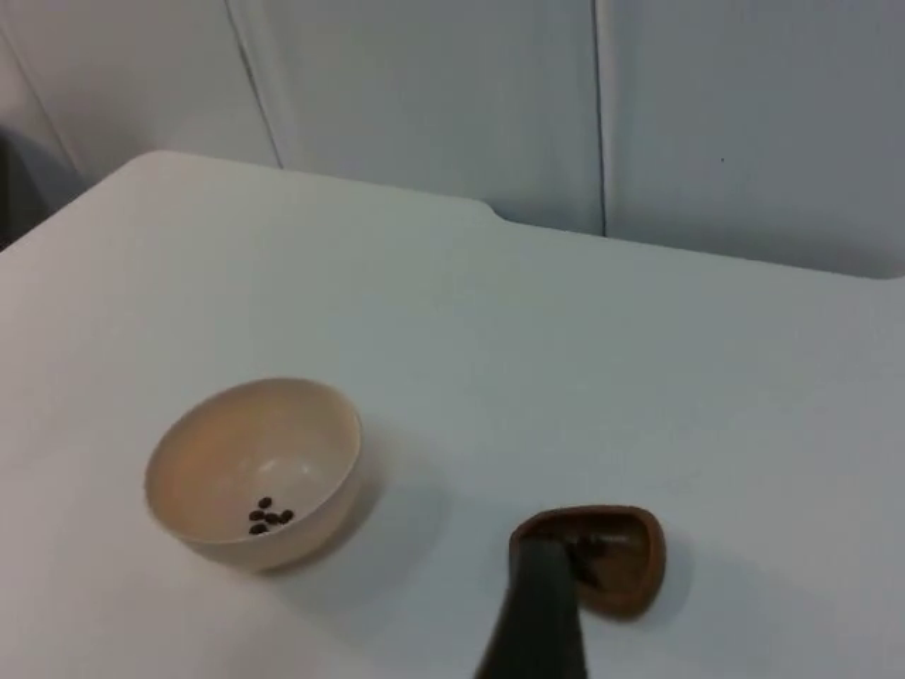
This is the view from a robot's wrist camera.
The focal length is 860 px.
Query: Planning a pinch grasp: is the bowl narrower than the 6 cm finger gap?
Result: no
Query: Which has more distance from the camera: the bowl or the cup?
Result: the bowl
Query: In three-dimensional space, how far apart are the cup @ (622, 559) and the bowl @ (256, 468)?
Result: 27 cm
